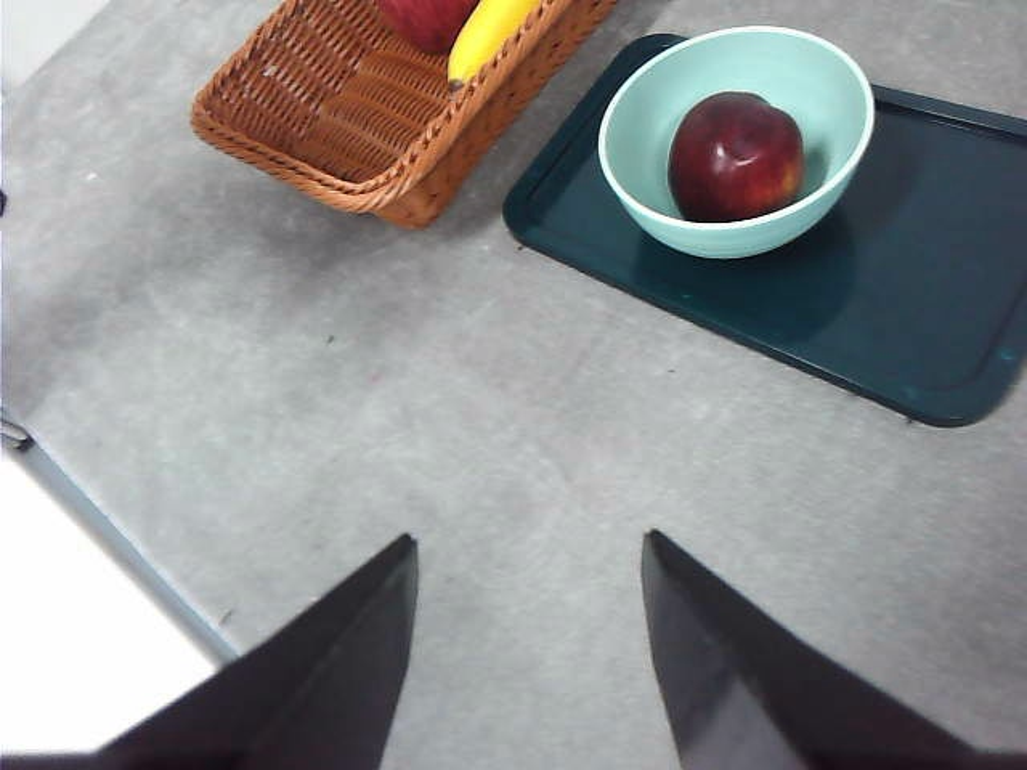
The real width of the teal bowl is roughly 120 mm.
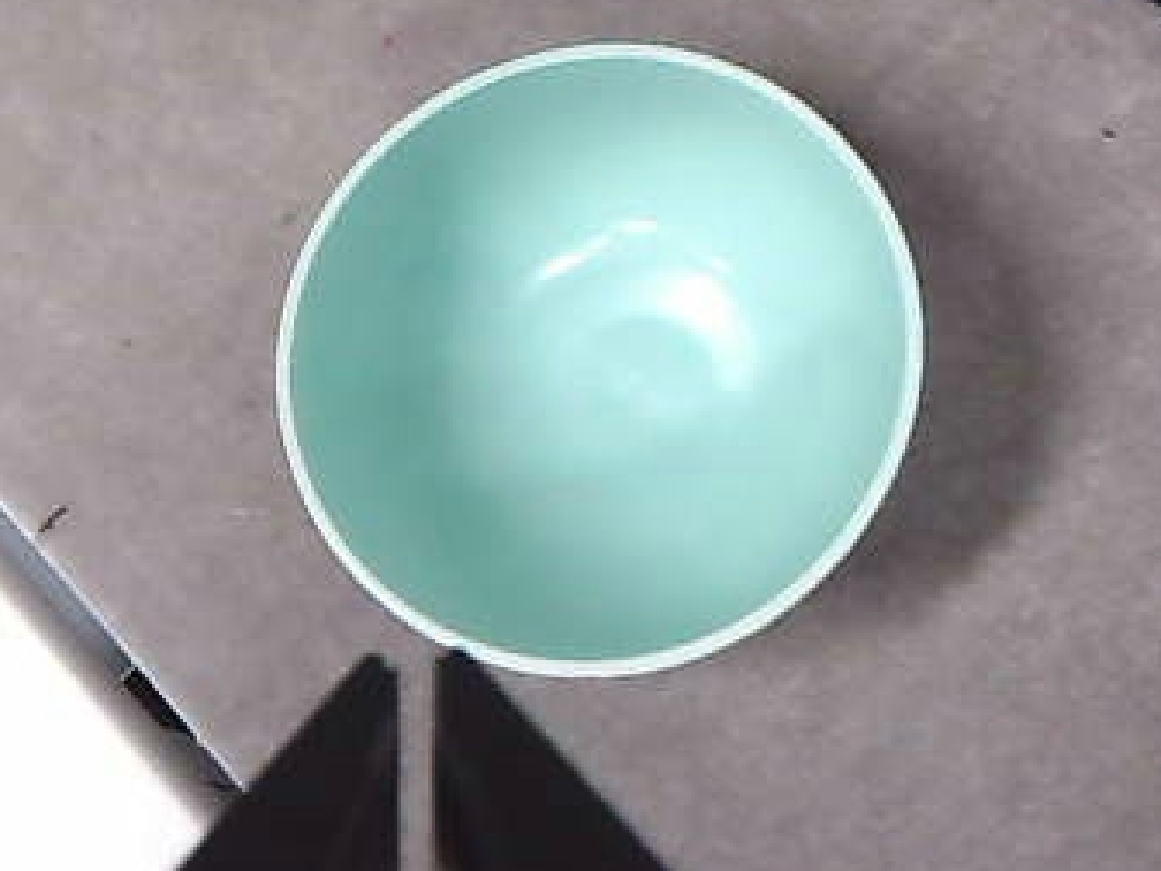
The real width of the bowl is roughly 122 mm.
